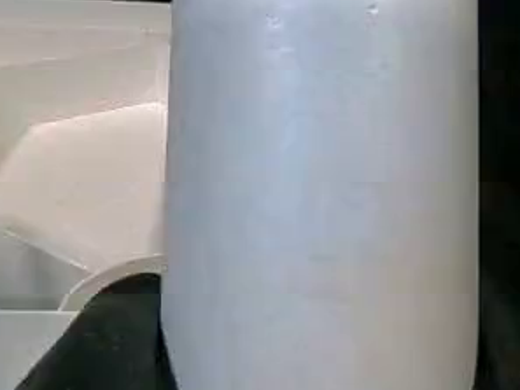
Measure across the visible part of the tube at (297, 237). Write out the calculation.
Actual size ≈ 4.1 cm
Endpoints: (165, 237), (477, 237)
Size in pixels = 477 − 165 = 312 px
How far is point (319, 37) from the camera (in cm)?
8.3
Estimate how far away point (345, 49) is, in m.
0.082
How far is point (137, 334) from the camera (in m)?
0.086
